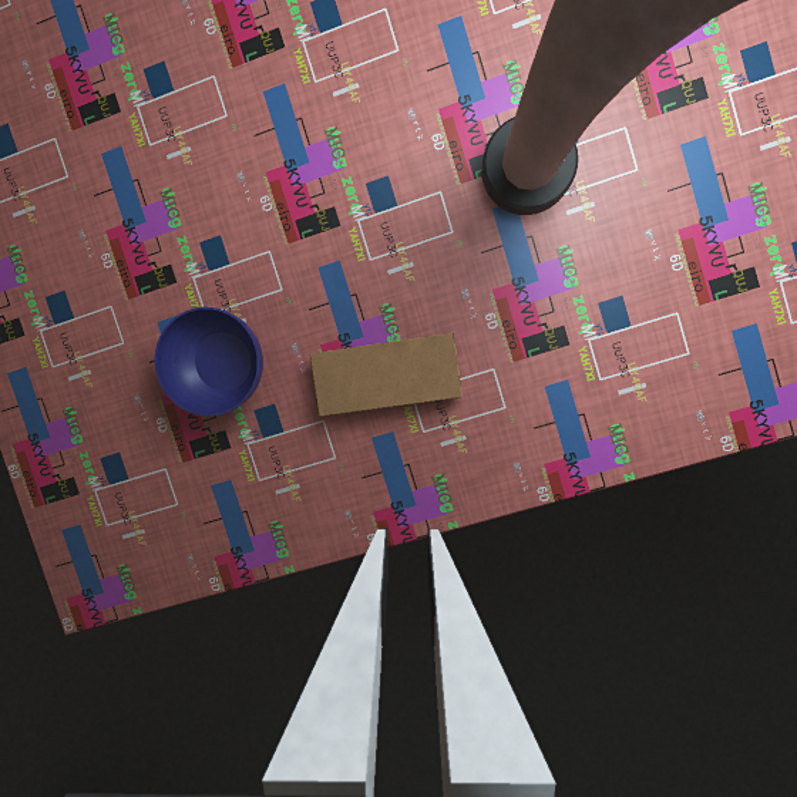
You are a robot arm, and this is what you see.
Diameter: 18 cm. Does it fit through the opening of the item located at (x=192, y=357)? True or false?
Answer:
false
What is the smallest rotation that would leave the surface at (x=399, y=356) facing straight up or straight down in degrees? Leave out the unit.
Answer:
0
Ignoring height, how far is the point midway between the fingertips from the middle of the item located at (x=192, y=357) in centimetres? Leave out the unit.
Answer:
23
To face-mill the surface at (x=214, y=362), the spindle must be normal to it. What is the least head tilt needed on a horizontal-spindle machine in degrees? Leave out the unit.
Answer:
90
